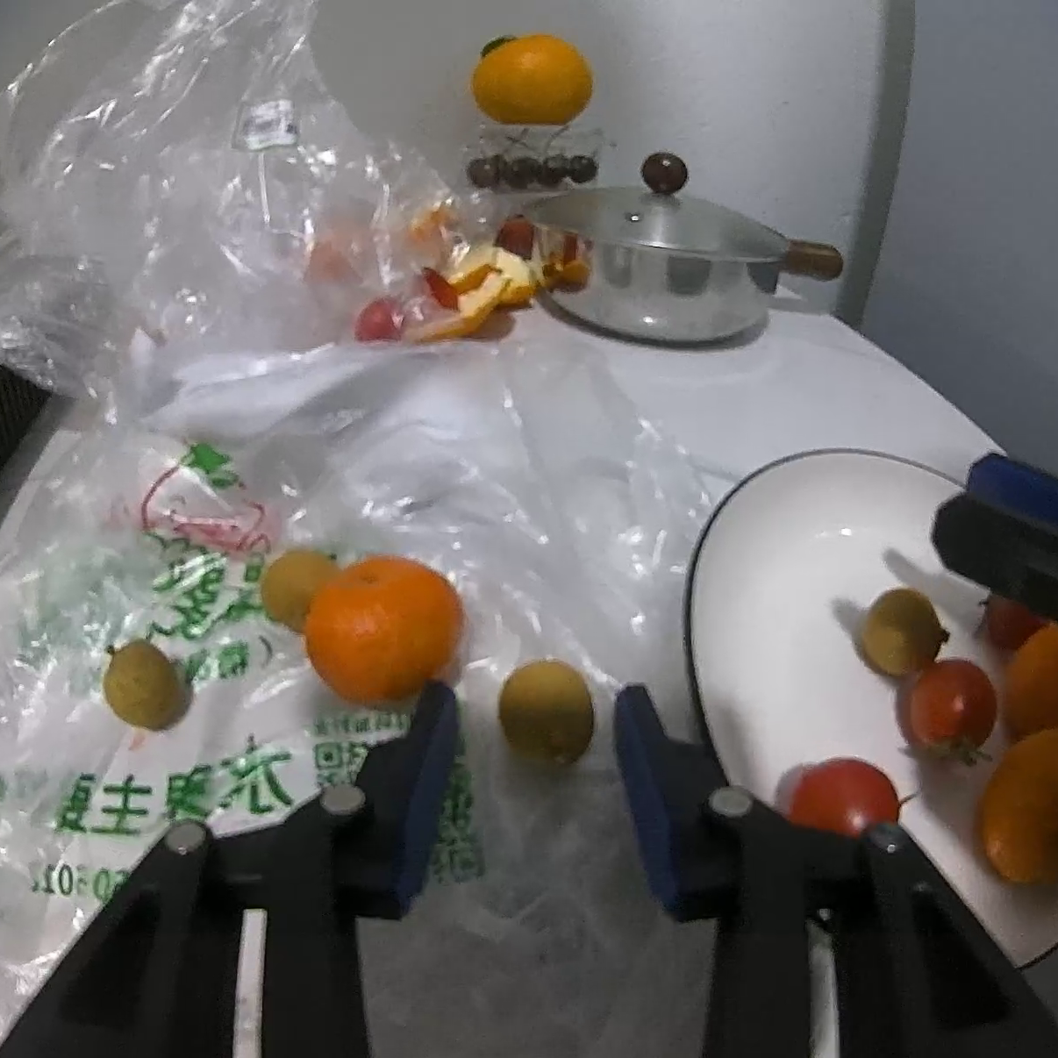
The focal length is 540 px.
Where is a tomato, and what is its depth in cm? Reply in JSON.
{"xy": [845, 794], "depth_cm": 9.2}
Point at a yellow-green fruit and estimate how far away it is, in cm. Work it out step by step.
Pixel: (543, 706)
Edges: (546, 661), (546, 761)
Size in the image = 761 − 661 = 100 px
True size ≈ 2.3 cm
Distance = focal length × true size / size in the image = 540 × 2.3 / 100 = 12.4 cm
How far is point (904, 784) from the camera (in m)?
0.112
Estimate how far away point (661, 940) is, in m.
0.097
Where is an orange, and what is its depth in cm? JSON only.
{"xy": [382, 631], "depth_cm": 11.7}
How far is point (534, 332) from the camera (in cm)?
28.9
